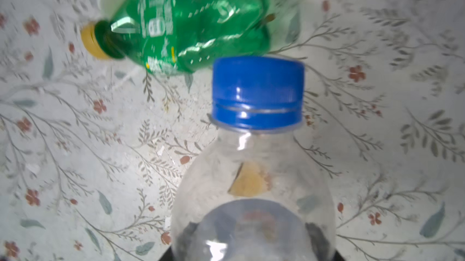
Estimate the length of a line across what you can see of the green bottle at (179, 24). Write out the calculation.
True span ≈ 14.8 cm
Opposite edges: (81, 35), (265, 15)
Span in the image = √((265 − 81)² + (35 − 15)²) = 185 px
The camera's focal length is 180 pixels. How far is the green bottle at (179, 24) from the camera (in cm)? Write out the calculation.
Distance = focal length × true span / span in the image = 180 × 14.8 / 185 = 14.4 cm
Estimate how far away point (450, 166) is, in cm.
16.4
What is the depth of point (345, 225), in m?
0.174
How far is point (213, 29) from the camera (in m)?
0.135
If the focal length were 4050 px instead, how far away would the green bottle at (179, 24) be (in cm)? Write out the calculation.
Distance = focal length × true span / span in the image = 4050 × 14.8 / 185 = 324.0 cm
